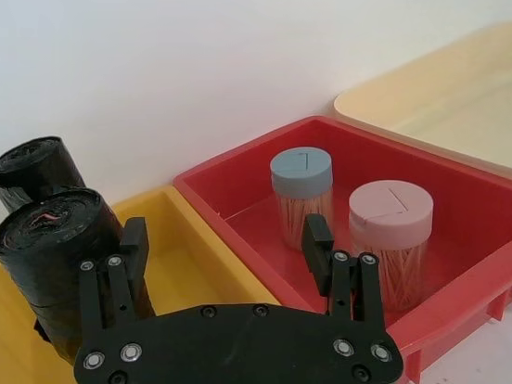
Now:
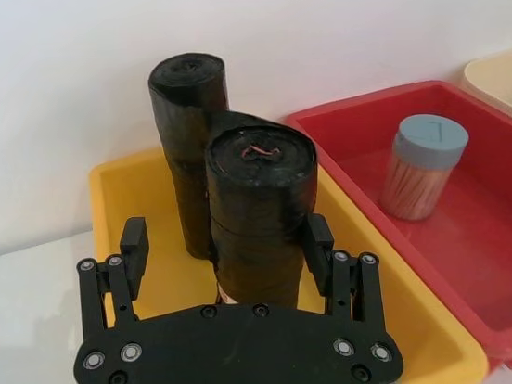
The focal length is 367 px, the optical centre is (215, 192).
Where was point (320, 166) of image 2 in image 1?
[202, 220]
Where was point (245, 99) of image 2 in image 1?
[125, 170]
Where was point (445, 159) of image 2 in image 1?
[317, 184]
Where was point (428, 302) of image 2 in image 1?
hidden
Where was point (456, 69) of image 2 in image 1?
[329, 103]
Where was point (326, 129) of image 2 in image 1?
[216, 181]
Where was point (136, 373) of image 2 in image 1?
on the gripper
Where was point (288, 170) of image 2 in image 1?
[68, 229]
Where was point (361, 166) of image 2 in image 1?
[263, 209]
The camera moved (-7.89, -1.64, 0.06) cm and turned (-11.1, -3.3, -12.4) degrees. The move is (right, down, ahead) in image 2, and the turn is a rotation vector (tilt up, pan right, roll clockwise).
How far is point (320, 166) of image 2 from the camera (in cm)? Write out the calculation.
Same point in image 1: (202, 220)
Lens distortion: small
With the camera's turn undone = (202, 220) rotated by (11.1, 3.3, 12.4) degrees = (225, 148)
Shift in x = 225 − 320 = -95 px
Pixels from centre = 225 − 215 = 10 px
Depth = (focal length × move right − pixels from centre × move ahead) / shift = (367 × (-7.89) − 10 × 0.06) / (-95) = (-2895.63 − 0.6) / (-95) = -2896.23 / (-95) = 30.5 cm
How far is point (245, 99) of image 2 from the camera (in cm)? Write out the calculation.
Same point in image 1: (125, 170)
Lens distortion: small
With the camera's turn undone = (125, 170) rotated by (11.1, 3.3, 12.4) degrees = (159, 81)
Shift in x = 159 − 245 = -86 px
Pixels from centre = 159 − 215 = -56 px
Depth = (focal length × move right − pixels from centre × move ahead) / shift = (367 × (-7.89) − (-56) × 0.06) / (-86) = (-2895.63 − (-3.36)) / (-86) = -2892.27 / (-86) = 33.6 cm
